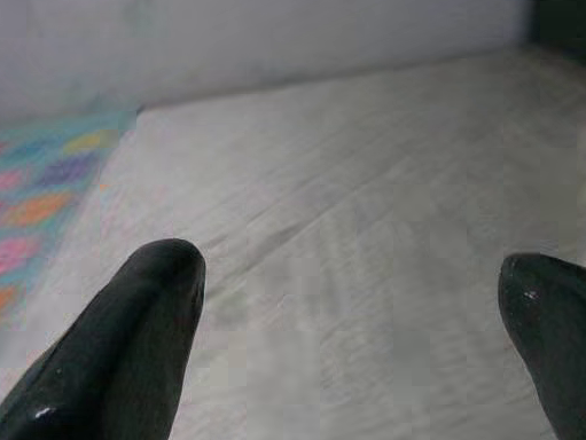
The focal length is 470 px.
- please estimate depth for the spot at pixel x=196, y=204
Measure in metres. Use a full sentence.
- The depth of the spot at pixel x=196, y=204 is 0.873 m.
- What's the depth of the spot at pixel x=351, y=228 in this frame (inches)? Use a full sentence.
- The estimated depth of the spot at pixel x=351, y=228 from the camera is 28.5 in.
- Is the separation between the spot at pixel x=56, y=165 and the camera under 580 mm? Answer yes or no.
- no
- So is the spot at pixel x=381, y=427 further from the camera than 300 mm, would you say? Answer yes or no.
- yes
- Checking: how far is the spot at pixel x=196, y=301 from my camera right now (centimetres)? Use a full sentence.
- The depth of the spot at pixel x=196, y=301 is 10.0 cm.
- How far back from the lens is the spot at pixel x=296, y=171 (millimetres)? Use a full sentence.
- The spot at pixel x=296, y=171 is at a depth of 918 mm.
